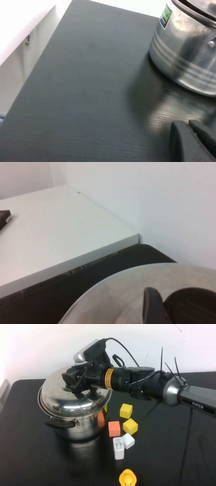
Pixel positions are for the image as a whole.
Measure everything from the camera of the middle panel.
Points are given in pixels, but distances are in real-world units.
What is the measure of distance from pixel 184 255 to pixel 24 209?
59.2cm

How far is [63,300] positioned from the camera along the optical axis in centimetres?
38.0

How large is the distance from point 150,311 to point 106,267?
1.197 feet

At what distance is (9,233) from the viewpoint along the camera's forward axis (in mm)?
627

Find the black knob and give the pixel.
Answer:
(192,307)

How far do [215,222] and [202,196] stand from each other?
0.05 meters

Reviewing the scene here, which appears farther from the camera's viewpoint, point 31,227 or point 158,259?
point 31,227

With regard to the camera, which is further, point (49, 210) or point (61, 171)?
point (61, 171)

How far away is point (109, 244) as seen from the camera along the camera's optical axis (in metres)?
0.54

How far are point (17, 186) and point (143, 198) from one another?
0.80m

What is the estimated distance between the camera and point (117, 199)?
0.61m

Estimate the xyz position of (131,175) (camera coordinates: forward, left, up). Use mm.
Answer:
(509, -58, 167)

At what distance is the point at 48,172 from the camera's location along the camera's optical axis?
3.613 feet

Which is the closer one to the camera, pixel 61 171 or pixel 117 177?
pixel 117 177

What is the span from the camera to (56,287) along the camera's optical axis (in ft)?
1.35

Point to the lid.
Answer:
[128,297]

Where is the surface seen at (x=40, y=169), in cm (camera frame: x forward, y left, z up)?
(107.3, 35.2, 38.4)

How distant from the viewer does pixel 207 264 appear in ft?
1.30

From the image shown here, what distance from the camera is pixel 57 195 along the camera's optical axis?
2.774ft
